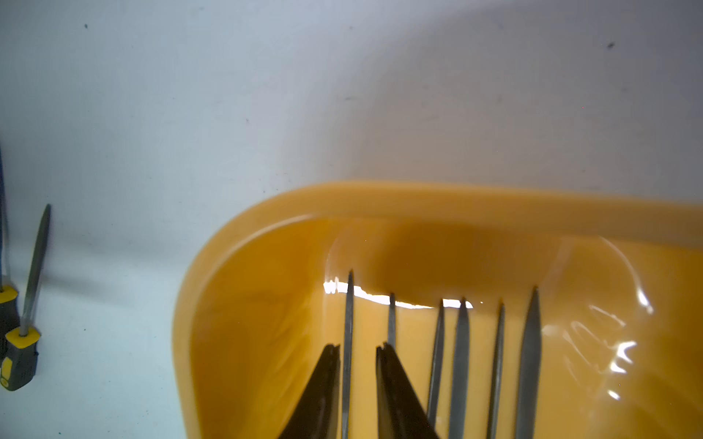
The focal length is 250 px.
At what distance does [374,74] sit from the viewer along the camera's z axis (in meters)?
0.096

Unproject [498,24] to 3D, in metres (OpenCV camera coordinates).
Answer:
(0.050, -0.062, 0.085)

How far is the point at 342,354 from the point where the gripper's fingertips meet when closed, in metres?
0.041

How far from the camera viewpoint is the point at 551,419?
117 mm

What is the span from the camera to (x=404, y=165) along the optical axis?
0.103 metres

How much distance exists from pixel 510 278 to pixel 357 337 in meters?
0.077

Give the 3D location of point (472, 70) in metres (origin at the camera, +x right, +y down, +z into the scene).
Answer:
(0.044, -0.050, 0.090)

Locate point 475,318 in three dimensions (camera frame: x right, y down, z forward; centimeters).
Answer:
(5.7, 4.3, 11.3)

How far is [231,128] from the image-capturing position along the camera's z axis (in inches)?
4.49

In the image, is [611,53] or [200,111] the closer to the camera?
[611,53]

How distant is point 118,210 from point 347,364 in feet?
0.500

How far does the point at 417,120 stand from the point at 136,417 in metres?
0.283

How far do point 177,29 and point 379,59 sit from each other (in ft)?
0.296

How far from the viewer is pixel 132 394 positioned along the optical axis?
18.5 centimetres

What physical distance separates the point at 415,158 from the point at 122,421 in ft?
0.954

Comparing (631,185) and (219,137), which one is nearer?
(631,185)

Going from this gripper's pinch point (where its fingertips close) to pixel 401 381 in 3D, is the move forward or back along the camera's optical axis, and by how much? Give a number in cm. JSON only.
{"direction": "back", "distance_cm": 2.2}

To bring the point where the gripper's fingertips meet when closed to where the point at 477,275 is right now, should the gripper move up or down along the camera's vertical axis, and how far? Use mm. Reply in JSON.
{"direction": "up", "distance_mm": 27}

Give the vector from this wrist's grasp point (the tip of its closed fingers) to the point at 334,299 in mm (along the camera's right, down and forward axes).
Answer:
(-9, -12, 30)

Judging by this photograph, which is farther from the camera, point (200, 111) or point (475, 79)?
point (200, 111)

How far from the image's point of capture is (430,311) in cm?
11.7

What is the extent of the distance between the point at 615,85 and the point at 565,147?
22 millimetres

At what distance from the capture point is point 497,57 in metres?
0.087

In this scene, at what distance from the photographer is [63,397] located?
0.207 m

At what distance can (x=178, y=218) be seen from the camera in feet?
0.437
